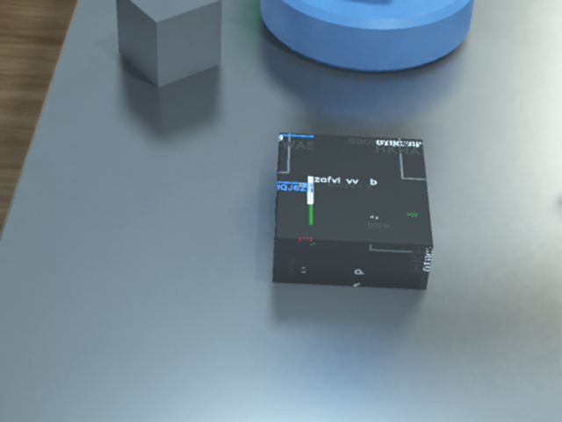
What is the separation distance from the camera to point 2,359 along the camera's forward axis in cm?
52.6

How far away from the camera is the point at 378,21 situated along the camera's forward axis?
0.679 metres

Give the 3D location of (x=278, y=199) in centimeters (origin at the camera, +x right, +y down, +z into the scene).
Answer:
(-0.1, -0.6, 57.0)

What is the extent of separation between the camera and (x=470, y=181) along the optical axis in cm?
63.0

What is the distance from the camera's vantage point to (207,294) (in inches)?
22.06

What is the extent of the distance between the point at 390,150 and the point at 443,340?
10.6cm

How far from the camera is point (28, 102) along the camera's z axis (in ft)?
6.085

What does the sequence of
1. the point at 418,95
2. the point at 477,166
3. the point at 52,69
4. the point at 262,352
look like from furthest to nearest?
1. the point at 52,69
2. the point at 418,95
3. the point at 477,166
4. the point at 262,352

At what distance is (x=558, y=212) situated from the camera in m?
0.615

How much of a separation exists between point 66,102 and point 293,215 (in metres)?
0.174

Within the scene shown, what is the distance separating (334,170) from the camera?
0.587 m

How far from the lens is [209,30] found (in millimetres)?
681

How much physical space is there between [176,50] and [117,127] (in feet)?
0.187

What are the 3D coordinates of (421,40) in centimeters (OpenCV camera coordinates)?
(7.9, -9.7, 69.0)

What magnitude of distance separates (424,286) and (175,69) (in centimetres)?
20.5

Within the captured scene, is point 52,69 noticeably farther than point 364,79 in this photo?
Yes

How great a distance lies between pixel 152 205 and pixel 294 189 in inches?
3.03

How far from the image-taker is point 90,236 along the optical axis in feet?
1.924

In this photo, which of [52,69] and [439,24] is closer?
[439,24]

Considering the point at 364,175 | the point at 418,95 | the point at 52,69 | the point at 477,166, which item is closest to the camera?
the point at 364,175

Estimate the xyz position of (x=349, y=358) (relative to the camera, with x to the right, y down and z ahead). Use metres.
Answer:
(0.030, 0.064, 0.535)

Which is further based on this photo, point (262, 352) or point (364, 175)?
point (364, 175)

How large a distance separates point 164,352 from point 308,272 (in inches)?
3.07
